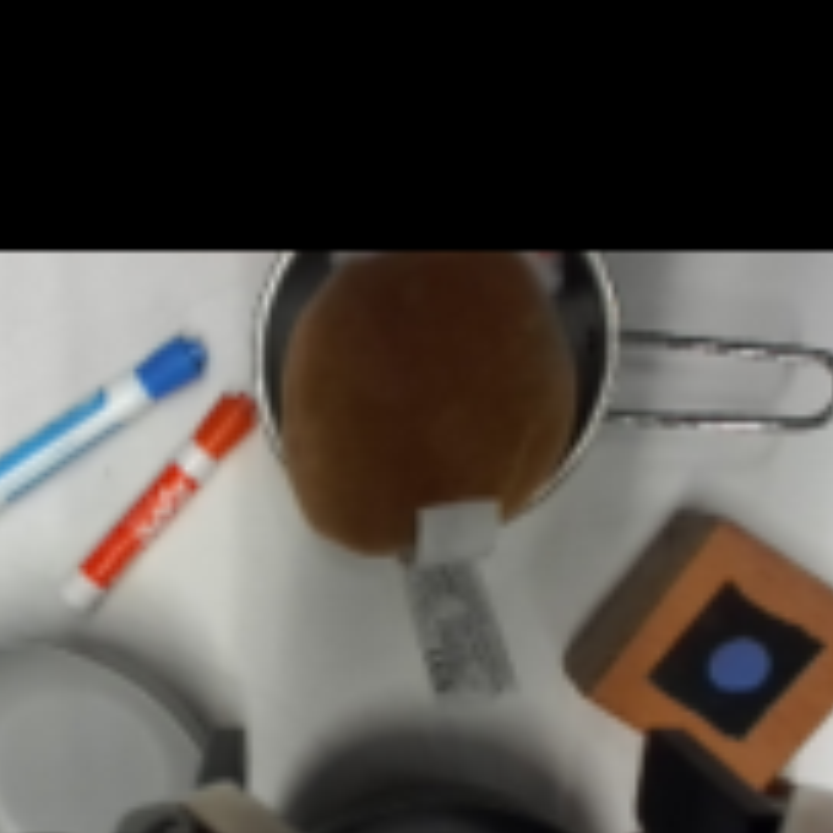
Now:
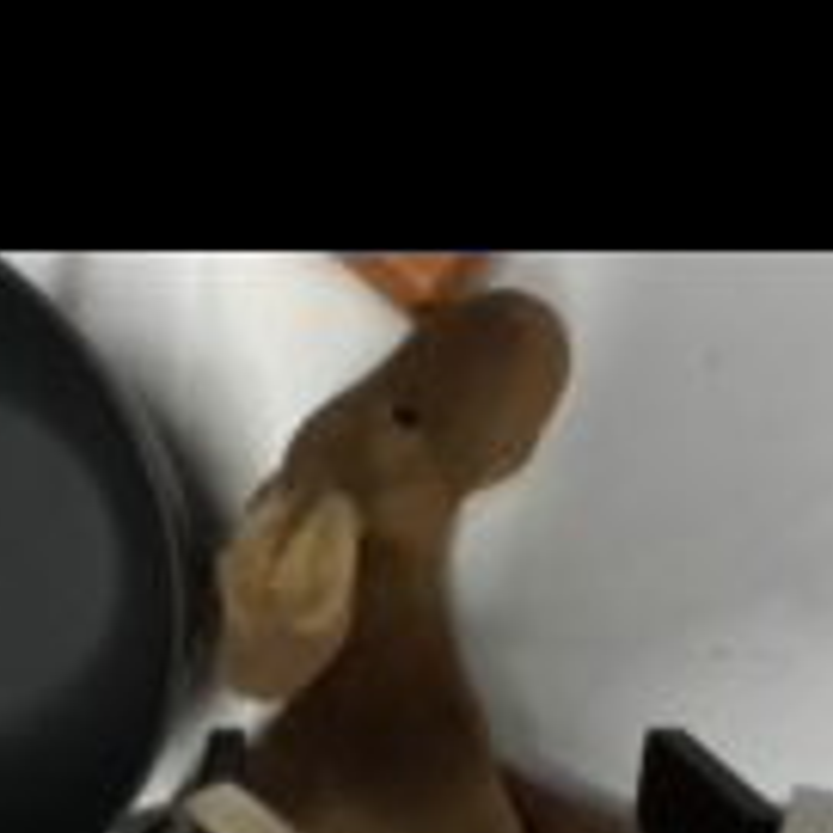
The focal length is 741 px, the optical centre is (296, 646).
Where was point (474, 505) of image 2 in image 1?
out of view
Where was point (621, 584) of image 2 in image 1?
out of view
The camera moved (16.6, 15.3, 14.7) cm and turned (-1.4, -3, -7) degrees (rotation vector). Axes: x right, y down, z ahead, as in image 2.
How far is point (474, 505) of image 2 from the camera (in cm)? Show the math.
Match in image 1: out of view, so can't triangulate
Depth by eye ≈ 20.3 cm
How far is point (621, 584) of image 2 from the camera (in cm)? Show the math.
Match in image 1: out of view, so can't triangulate
Depth by eye ≈ 20.1 cm
